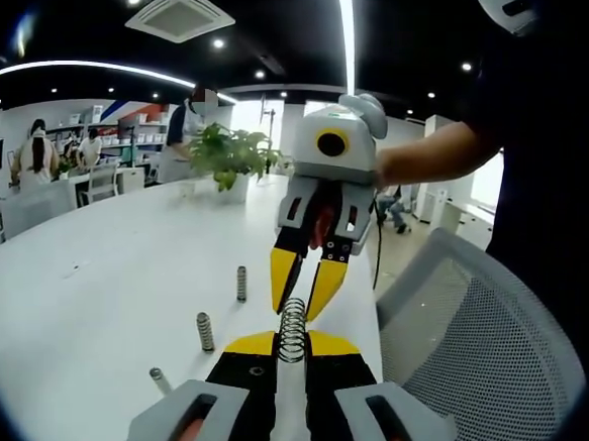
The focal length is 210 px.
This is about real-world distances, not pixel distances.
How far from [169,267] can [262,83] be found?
5.466 metres

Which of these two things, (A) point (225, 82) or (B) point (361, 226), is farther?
(A) point (225, 82)

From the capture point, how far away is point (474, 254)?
206 millimetres

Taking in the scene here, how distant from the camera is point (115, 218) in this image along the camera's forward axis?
56.0cm

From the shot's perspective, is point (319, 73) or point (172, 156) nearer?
point (172, 156)

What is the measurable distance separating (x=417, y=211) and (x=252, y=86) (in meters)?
5.068

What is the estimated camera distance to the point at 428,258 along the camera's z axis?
0.281 metres

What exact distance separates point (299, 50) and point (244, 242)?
406.4cm

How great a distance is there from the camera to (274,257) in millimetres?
162

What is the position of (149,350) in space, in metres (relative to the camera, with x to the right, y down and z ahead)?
(-0.175, 0.151, 0.175)

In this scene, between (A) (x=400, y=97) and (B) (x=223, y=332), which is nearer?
(B) (x=223, y=332)

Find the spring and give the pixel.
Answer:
(291,329)

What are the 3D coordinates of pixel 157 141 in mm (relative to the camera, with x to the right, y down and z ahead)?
(-3250, -1925, 4077)

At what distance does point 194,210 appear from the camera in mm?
715

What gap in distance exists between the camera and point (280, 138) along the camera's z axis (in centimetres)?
526.8

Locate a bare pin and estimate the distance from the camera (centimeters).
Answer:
[159, 378], 10.9 centimeters

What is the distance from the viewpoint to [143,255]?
1.238 feet

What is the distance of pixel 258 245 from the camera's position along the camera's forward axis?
1.632 feet

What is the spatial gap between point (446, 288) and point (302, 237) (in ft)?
0.745
